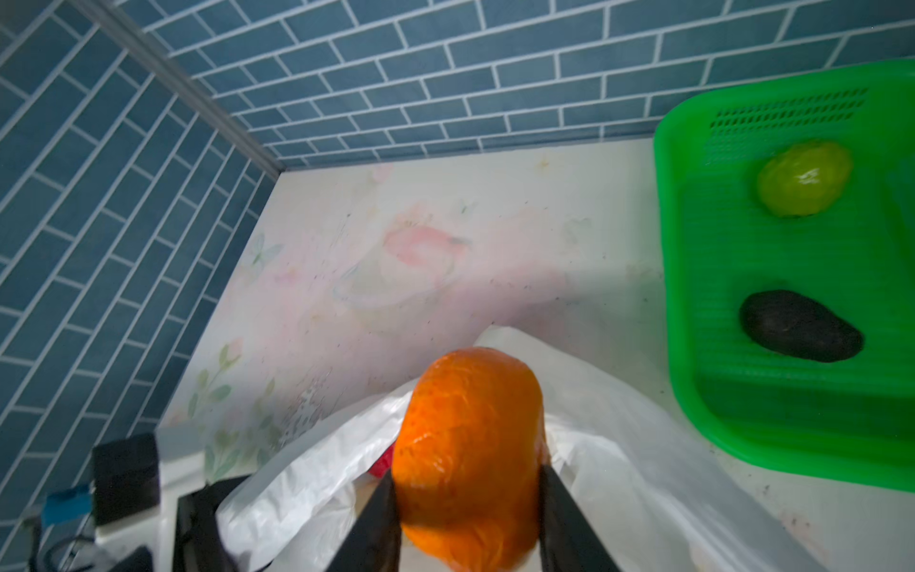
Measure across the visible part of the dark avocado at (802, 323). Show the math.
Real size ≈ 5.4 cm
Opposite edges: (790, 355), (812, 299)
Size in the image = √((812 - 790)² + (355 - 299)²) = 60 px
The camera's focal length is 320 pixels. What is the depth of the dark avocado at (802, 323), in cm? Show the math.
Distance from the camera = focal length · real size / size in the image = 320 · 5.4 / 60 = 28.8 cm
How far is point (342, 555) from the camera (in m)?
0.064
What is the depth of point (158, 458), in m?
0.189
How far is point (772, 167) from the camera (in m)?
0.362
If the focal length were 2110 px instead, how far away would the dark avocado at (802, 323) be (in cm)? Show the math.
Distance from the camera = focal length · real size / size in the image = 2110 · 5.4 / 60 = 189.9 cm
